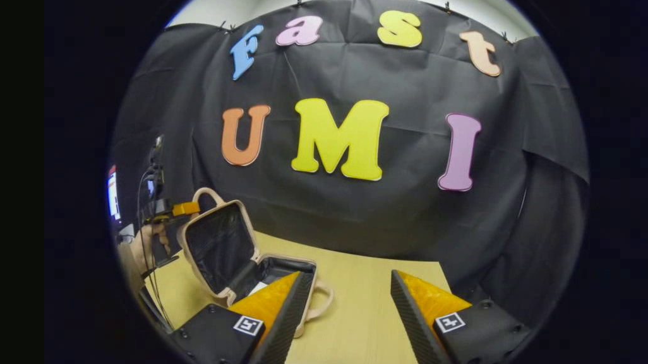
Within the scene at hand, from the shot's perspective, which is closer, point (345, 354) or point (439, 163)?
point (345, 354)

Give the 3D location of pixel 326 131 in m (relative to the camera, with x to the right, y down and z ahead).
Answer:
(0.009, -0.226, 0.792)

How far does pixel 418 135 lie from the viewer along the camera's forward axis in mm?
680

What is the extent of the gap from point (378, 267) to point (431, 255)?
239mm

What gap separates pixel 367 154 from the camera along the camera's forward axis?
0.753 meters

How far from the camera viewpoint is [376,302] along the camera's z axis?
21.77 inches

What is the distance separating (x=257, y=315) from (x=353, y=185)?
0.727m

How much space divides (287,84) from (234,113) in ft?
1.087

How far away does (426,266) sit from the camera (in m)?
0.747

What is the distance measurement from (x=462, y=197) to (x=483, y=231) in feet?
0.714

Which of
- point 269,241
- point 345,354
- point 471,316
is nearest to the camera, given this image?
point 471,316

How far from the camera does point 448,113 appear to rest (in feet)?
2.063

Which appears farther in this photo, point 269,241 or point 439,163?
point 269,241

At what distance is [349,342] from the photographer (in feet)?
1.262

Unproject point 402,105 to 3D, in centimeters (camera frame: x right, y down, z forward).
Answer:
(27.8, -33.1, 68.3)

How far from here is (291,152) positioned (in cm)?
86.6

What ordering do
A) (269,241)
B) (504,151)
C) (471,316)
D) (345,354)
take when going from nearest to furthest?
(471,316)
(345,354)
(504,151)
(269,241)

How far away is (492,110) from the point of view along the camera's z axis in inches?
22.21

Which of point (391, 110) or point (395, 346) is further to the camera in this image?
point (391, 110)

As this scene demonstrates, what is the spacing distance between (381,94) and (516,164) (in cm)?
65.8

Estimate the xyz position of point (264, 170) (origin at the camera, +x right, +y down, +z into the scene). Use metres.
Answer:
(-0.274, -0.064, 0.928)

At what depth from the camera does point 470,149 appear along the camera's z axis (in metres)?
0.620

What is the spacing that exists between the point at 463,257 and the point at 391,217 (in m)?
0.416
